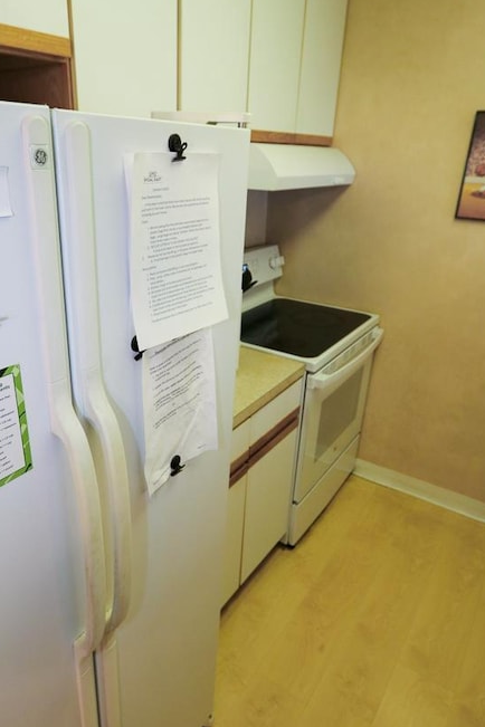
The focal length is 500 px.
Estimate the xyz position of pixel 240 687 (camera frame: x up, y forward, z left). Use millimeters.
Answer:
(-1111, 1769, 13)

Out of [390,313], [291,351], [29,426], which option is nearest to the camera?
[29,426]

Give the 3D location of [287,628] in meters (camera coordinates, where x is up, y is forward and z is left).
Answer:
(-1.02, 1.99, -0.17)

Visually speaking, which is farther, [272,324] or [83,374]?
[272,324]

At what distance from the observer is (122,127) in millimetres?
731

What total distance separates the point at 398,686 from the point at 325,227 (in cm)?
199

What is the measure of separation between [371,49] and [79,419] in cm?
226

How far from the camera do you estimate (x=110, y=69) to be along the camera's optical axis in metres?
1.16

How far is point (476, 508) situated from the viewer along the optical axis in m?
2.64

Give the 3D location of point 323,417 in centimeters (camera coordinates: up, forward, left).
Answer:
(-23, 221, -34)

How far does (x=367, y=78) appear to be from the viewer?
7.54 feet

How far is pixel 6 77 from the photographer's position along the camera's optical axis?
1.19m

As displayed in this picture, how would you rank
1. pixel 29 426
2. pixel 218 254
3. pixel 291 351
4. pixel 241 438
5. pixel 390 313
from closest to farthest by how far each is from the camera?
pixel 29 426 < pixel 218 254 < pixel 241 438 < pixel 291 351 < pixel 390 313

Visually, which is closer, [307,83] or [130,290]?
[130,290]

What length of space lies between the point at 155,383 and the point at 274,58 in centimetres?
147

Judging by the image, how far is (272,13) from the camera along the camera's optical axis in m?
1.70

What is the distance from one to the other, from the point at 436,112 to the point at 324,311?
3.32 ft

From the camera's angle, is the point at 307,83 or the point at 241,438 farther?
the point at 307,83

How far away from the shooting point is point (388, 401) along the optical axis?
270cm

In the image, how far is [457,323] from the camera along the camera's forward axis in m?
2.42

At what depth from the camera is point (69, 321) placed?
73 cm

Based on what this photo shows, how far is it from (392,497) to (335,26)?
90.7 inches

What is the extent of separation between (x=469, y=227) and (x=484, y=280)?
246mm
